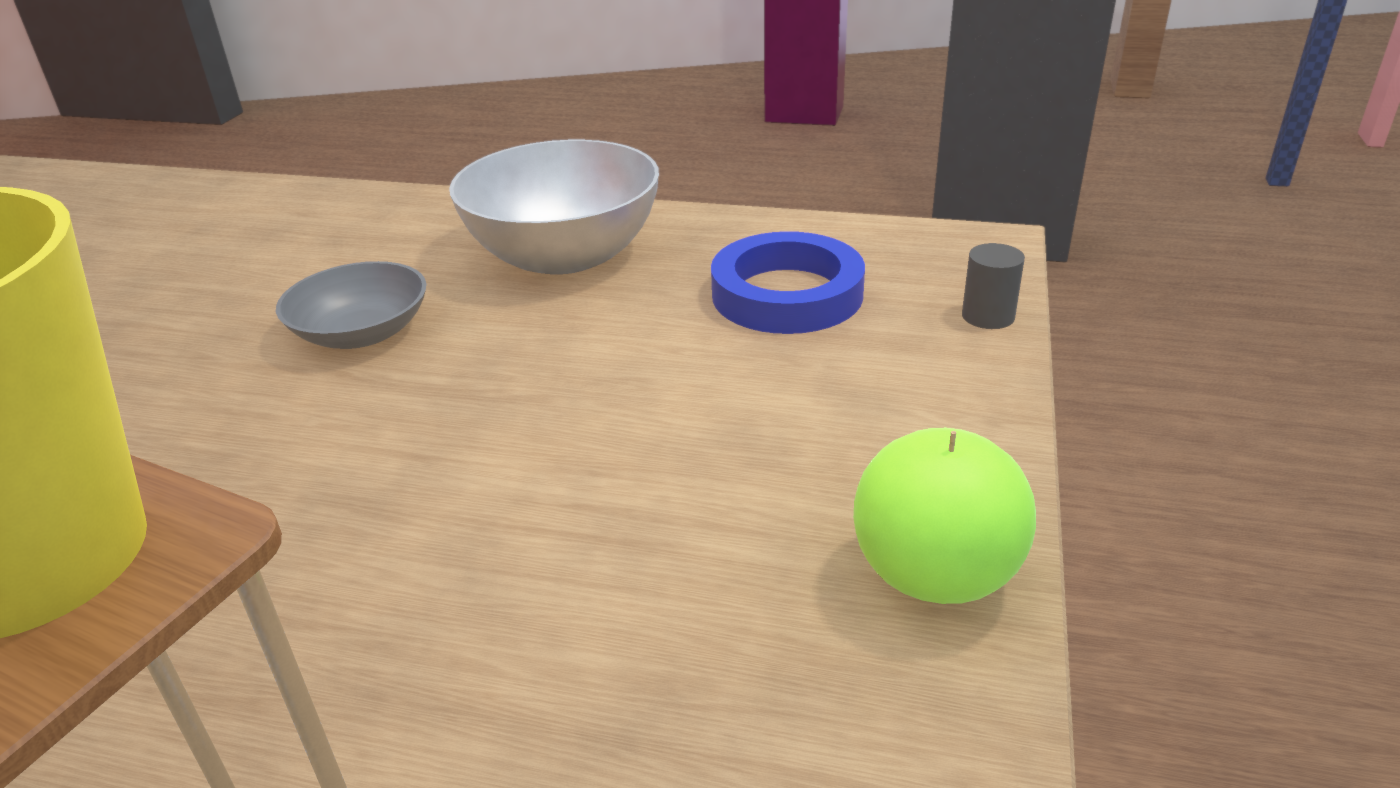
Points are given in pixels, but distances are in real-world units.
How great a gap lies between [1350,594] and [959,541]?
4.231 ft

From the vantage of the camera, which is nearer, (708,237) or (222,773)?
(222,773)

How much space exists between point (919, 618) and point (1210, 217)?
7.537ft

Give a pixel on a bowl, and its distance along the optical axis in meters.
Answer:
(557,195), 0.842 meters

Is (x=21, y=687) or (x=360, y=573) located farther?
(x=360, y=573)

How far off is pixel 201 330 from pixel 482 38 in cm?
295.3

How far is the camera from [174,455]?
0.607m

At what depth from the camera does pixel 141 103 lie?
326.9cm

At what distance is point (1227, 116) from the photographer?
2.951 m

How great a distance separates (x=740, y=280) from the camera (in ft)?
2.323

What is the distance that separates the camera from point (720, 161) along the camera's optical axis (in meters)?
2.825

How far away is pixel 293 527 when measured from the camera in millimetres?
549

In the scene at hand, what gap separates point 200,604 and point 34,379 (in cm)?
7.0

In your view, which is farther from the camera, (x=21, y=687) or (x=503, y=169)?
(x=503, y=169)

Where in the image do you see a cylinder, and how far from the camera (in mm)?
[992,285], 669 mm

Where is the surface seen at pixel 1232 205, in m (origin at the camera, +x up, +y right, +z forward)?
(0.460, 1.300, 2.463)

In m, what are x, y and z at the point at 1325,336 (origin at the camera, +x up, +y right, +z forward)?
(0.112, 1.220, 1.969)

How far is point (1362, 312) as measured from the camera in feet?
6.678

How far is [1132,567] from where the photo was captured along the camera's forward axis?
1.482 meters
